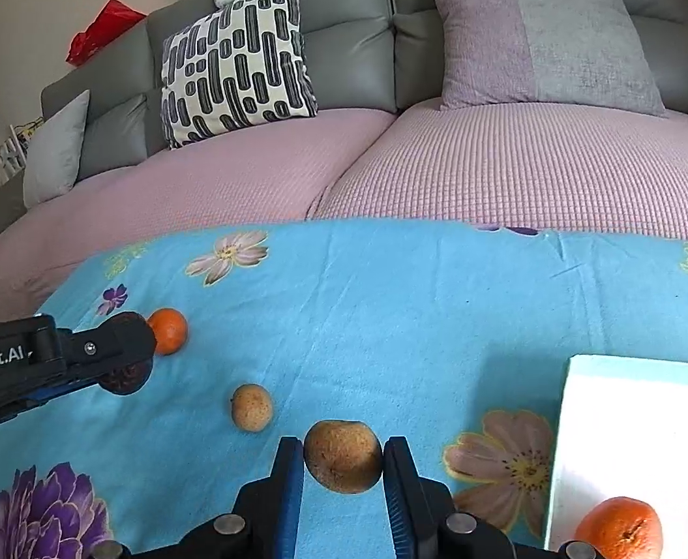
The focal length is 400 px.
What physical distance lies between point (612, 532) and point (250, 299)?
0.277m

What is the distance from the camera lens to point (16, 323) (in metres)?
0.082

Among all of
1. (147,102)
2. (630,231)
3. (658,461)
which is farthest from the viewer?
(147,102)

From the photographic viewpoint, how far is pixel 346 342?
24.6cm

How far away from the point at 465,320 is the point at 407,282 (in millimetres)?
55

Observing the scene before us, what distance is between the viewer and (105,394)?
25.9 centimetres

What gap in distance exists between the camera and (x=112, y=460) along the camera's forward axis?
0.207m

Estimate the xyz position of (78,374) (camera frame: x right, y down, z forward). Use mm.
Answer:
(-96, 30, 118)

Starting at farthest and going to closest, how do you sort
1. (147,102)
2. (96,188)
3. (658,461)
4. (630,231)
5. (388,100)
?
(147,102) > (96,188) > (388,100) > (630,231) > (658,461)

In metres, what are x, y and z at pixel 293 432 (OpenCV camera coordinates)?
(-0.027, 0.082, 0.203)

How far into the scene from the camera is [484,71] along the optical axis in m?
0.573

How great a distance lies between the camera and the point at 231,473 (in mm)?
188

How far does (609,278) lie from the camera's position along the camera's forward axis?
23.4 cm

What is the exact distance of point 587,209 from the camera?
32.0 centimetres

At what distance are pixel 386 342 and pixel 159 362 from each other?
17.1 centimetres

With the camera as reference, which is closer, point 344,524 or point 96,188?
point 344,524

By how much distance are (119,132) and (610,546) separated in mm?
1425

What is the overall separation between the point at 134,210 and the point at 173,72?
1.414 ft

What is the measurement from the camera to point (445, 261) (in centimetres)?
28.6

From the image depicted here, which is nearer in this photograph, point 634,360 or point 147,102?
point 634,360

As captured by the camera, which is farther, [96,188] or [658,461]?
[96,188]

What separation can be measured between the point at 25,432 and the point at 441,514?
1.125ft

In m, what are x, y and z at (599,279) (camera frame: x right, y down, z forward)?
(0.175, -0.007, 0.235)
